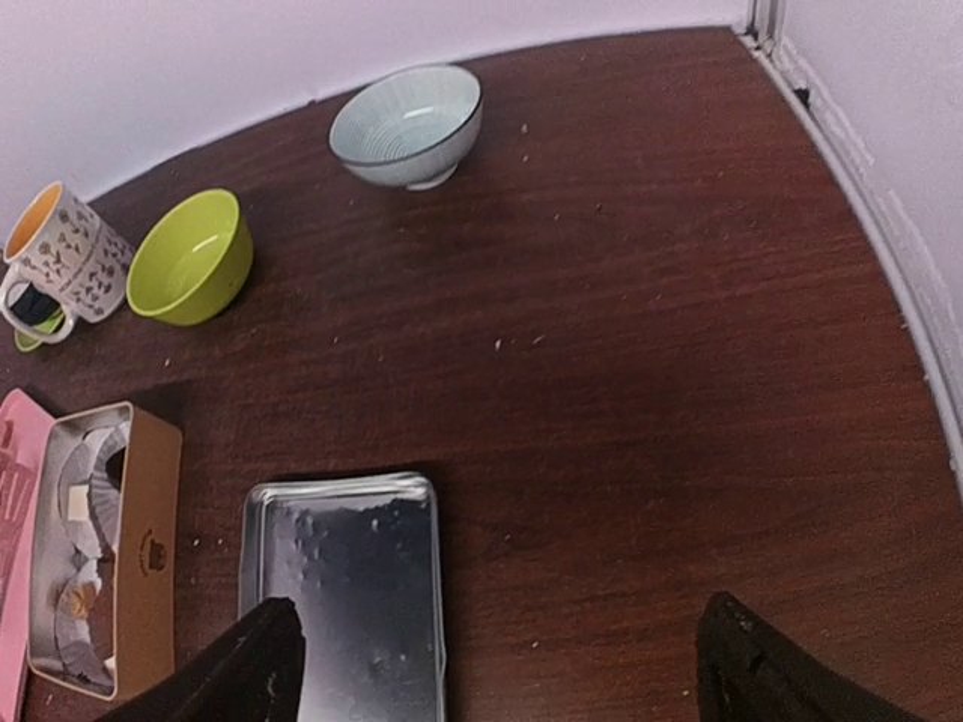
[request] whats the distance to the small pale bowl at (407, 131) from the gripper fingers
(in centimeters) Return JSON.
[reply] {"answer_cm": 35.6}
